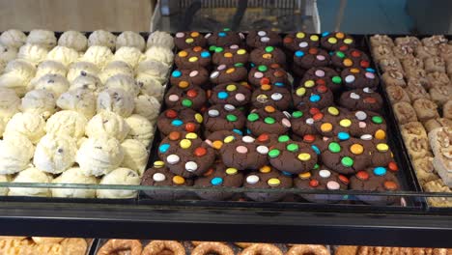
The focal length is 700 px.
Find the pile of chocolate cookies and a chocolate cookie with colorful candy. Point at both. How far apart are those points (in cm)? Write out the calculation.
Pile of chocolate cookies: at (273, 118), depth ≈ 95.0 cm
Chocolate cookie with colorful candy: at (322, 184), depth ≈ 84.9 cm
Difference in the image plane ≈ 9.6 cm
Depth difference = 95.0 − 84.9 = 10.1 cm
Distance = √(difference in the image plane² + depth difference²) = √(9.6² + 10.1²) = 13.9 cm
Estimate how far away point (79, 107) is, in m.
0.967
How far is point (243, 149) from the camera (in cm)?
87.8
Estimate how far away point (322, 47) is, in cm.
113.0
